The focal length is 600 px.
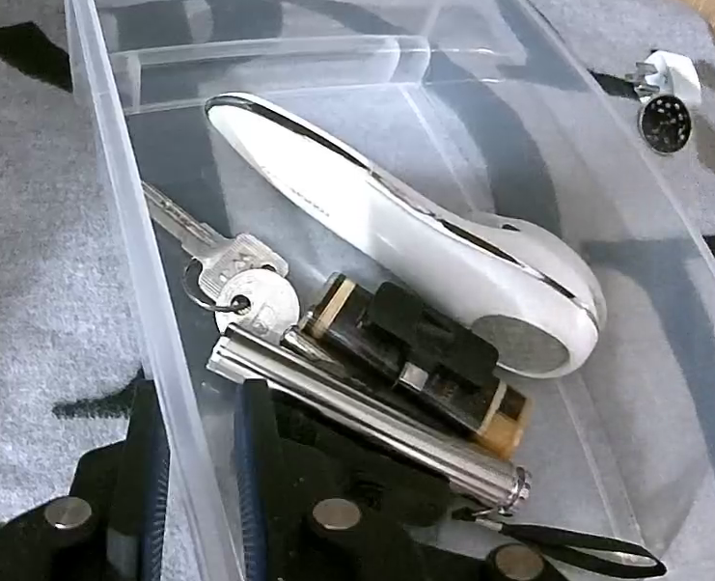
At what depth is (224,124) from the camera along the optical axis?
0.621 feet

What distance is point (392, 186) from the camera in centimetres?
17.9

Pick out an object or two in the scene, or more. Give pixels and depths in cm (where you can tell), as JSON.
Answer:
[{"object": "white plug", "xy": [676, 75], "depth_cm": 31.1}, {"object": "silver flashlight", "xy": [374, 433], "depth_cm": 16.2}, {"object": "clear plastic bin", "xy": [572, 91]}]

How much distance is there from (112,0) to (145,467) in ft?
0.527

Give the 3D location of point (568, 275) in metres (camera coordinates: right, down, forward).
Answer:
(0.066, -0.004, 0.176)

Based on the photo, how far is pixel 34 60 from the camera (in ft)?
0.669

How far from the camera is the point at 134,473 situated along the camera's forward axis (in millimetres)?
82

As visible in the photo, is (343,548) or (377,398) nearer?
(343,548)

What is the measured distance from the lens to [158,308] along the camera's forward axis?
0.098m

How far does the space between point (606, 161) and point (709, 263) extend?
0.050m

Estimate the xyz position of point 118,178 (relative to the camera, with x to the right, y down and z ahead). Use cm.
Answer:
(-4.6, -2.2, 10.7)

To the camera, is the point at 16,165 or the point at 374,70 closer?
the point at 16,165

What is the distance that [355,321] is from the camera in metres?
0.178

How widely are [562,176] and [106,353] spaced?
166 mm

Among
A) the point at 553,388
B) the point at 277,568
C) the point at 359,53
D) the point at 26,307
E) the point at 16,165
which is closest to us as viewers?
the point at 277,568

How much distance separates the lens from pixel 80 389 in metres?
0.153

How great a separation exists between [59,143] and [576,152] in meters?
0.186

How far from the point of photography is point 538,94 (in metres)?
0.204
